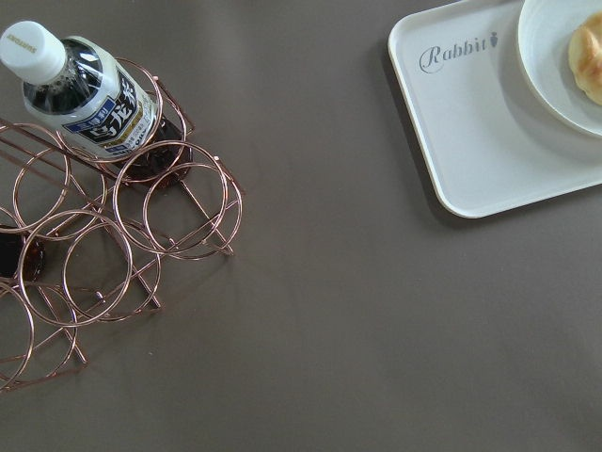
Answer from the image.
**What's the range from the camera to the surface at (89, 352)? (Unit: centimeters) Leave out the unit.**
42

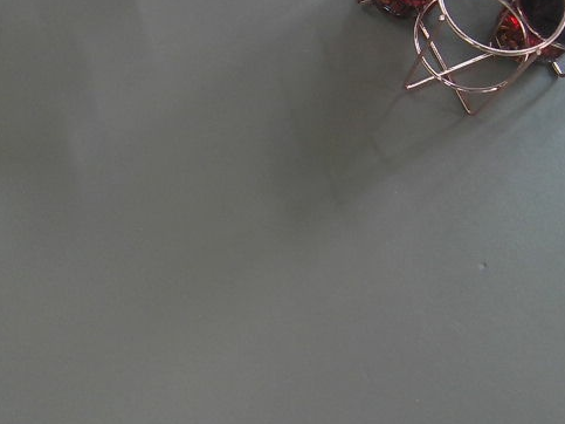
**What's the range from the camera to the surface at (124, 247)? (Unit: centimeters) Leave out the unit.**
42

